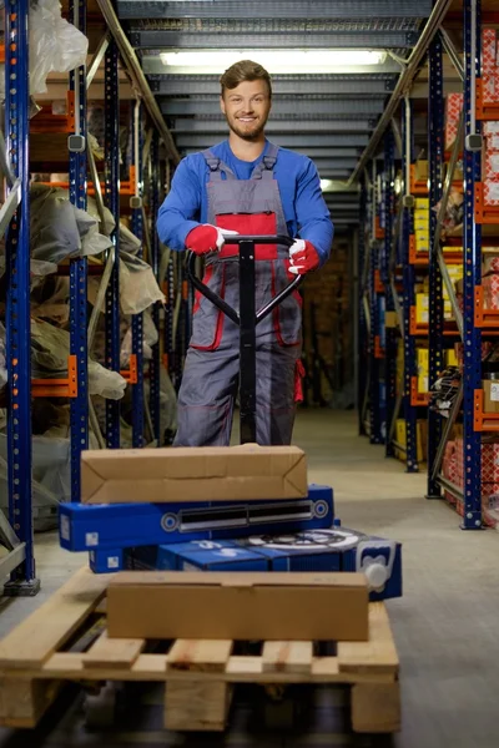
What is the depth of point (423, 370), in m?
8.734
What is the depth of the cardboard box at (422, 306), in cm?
850.8
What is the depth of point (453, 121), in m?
7.217
